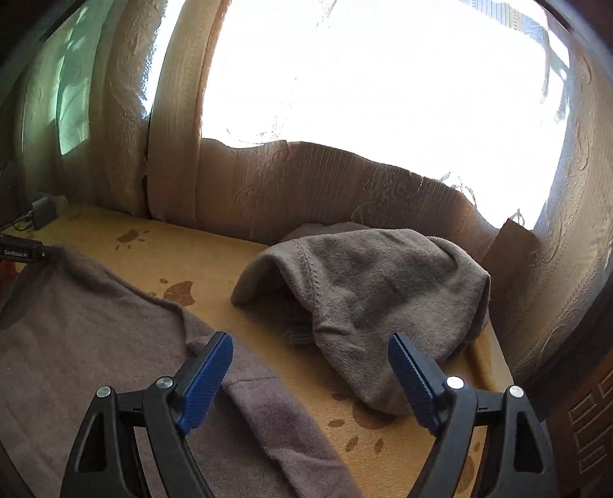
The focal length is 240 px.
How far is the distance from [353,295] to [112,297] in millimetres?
269

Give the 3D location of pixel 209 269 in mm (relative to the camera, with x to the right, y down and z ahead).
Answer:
(-130, 0, 289)

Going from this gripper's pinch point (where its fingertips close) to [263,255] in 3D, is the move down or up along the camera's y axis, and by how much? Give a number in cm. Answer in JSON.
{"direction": "up", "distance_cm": 5.0}

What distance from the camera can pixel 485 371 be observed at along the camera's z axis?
0.198m

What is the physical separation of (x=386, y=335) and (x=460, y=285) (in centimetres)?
8.1

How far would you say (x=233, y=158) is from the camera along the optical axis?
0.281 meters

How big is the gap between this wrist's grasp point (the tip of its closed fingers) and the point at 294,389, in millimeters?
88

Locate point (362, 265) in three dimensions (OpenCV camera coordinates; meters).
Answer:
(0.050, -0.004, 0.220)

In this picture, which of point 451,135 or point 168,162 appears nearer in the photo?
point 451,135

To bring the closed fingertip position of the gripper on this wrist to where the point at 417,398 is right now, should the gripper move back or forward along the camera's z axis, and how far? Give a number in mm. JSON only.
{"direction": "back", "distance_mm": 57}

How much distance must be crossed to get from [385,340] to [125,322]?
0.847ft

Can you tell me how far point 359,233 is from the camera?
235mm

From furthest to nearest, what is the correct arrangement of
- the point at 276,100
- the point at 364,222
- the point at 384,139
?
the point at 364,222 → the point at 384,139 → the point at 276,100

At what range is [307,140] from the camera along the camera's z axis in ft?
0.908

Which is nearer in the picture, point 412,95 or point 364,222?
point 412,95

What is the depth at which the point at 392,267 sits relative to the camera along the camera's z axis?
0.210 meters

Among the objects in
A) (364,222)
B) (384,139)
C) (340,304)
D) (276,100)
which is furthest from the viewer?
(364,222)

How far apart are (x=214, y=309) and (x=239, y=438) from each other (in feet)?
0.468

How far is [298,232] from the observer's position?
32.6 cm

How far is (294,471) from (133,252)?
1.122 ft

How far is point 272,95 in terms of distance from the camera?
0.748 feet

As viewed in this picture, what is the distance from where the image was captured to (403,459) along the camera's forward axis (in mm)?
138

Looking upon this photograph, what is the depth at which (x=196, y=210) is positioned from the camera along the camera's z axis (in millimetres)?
342

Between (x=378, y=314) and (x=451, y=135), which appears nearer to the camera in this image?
(x=378, y=314)

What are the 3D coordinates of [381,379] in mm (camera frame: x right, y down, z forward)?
(61, 92, 176)

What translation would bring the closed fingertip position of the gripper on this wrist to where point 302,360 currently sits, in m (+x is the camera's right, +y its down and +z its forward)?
(-0.008, 0.049, 0.082)

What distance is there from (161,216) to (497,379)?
582mm
